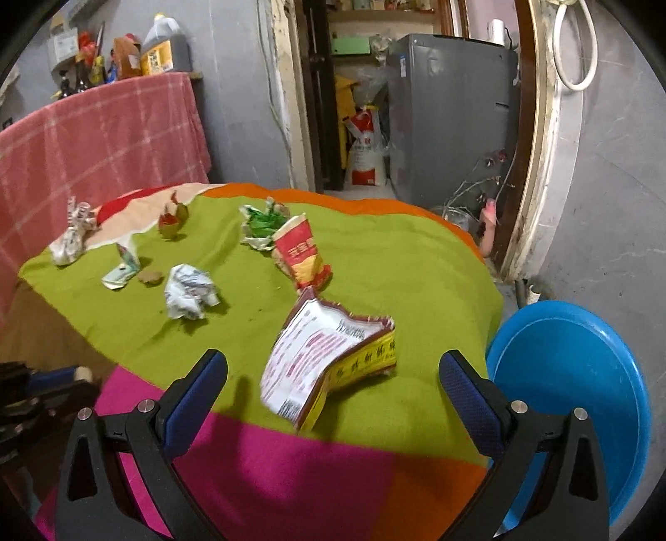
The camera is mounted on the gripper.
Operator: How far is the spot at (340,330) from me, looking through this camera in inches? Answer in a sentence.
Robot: It's about 4.3 inches away.
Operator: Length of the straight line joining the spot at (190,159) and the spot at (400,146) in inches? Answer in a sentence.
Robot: They're about 36.8 inches apart.
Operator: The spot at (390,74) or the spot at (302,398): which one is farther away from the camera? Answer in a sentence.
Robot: The spot at (390,74) sits farther back.
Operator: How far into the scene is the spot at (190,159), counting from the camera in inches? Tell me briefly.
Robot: About 19.2 inches from the camera.
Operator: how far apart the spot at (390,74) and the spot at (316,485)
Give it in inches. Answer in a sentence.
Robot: I get 56.4 inches.
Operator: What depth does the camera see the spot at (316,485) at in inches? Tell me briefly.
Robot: 3.1 inches or so.
